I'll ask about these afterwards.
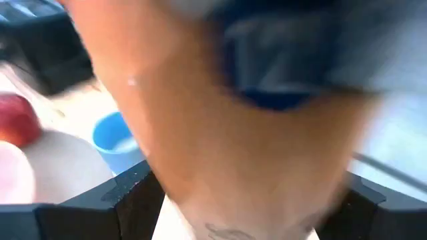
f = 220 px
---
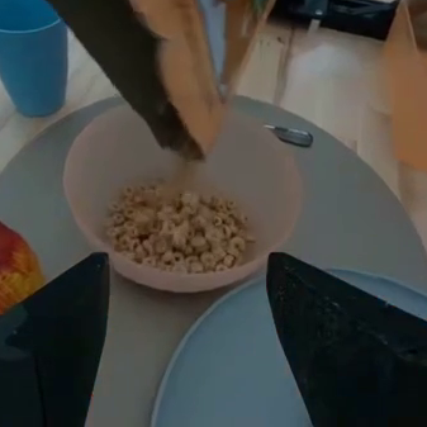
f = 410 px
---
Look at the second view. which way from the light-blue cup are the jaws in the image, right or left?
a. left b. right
b. right
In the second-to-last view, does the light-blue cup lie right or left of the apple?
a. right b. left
a. right
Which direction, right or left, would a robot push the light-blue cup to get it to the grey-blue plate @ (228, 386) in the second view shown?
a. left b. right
b. right
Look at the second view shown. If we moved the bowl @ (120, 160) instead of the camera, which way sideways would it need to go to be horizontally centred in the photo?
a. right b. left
a. right
